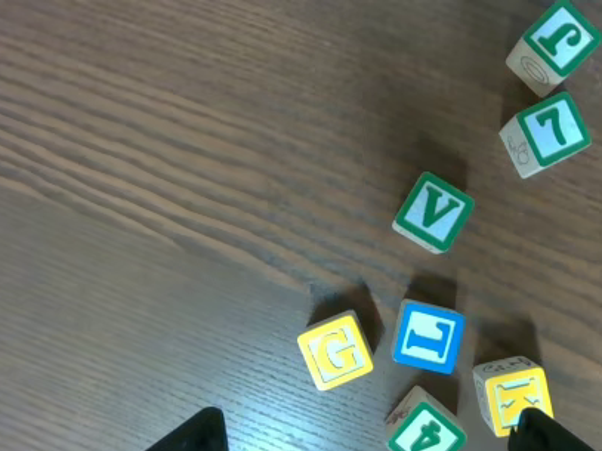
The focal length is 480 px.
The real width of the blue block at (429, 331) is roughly 3 centimeters.
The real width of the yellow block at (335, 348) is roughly 3 centimeters.
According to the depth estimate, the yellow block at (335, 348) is 24 centimeters from the camera.
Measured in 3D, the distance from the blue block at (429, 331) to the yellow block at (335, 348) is 5 centimeters.
